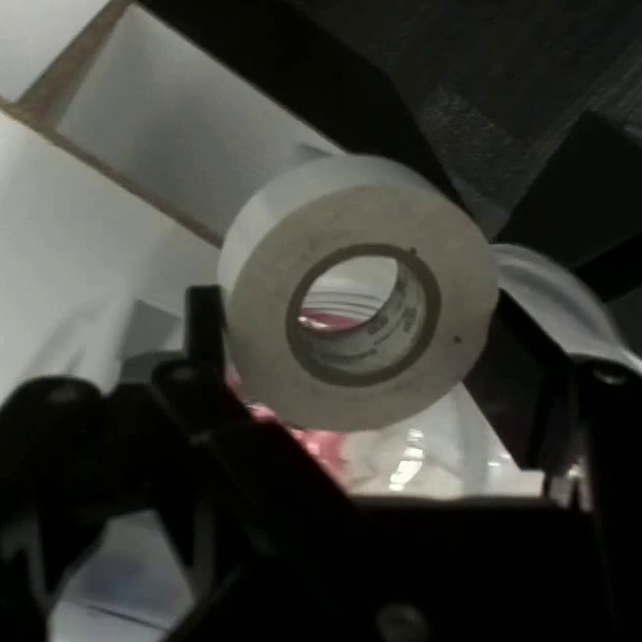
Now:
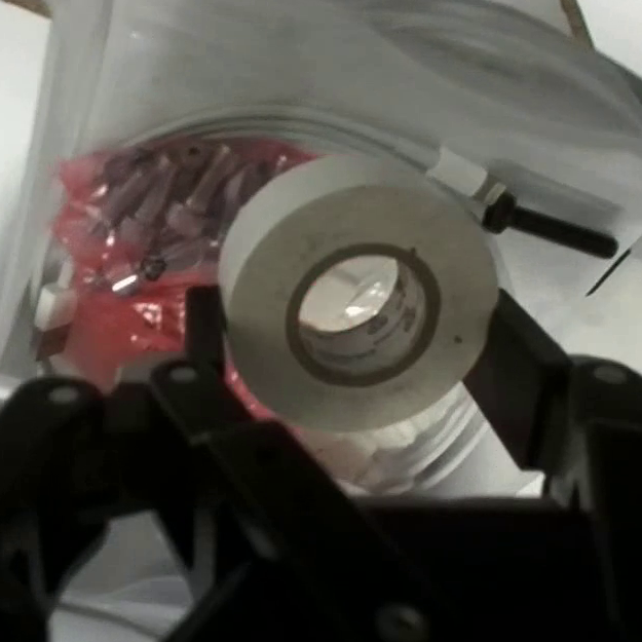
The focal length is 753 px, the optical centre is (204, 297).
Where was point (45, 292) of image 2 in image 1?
hidden
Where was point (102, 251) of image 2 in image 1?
hidden
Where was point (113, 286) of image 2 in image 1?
hidden
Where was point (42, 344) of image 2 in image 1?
hidden
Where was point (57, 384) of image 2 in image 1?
on the gripper
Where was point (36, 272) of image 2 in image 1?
hidden
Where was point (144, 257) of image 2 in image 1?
hidden
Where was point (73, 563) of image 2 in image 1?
on the gripper
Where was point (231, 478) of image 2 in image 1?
on the gripper
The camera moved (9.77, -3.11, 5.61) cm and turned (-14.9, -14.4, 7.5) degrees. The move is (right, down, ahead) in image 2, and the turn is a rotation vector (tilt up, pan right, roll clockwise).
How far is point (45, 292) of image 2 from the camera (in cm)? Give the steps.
In image 1: hidden, so can't triangulate
Estimated depth ~ 21.3 cm
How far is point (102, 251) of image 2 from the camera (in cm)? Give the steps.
In image 1: hidden, so can't triangulate
Estimated depth ~ 19.6 cm
